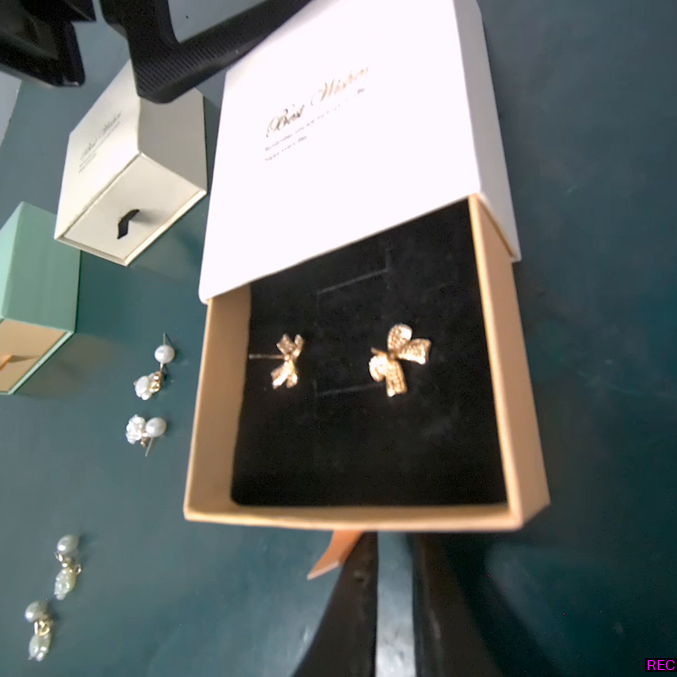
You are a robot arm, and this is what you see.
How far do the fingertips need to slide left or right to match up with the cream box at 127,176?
Left by 0.129 m

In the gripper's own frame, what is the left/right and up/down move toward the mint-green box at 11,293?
Left by 0.232 m; up by 0.004 m

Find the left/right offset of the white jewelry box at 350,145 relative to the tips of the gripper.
Left by 0.009 m

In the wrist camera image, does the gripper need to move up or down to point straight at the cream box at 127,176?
Up

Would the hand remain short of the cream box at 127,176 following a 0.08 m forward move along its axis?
Yes

